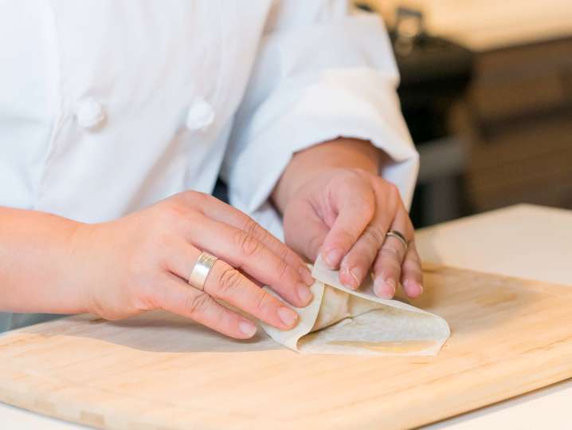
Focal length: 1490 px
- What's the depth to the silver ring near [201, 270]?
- 875 mm
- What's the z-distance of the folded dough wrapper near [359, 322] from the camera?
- 927 mm
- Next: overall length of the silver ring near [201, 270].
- 22 mm
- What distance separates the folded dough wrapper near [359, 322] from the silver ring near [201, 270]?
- 114 mm
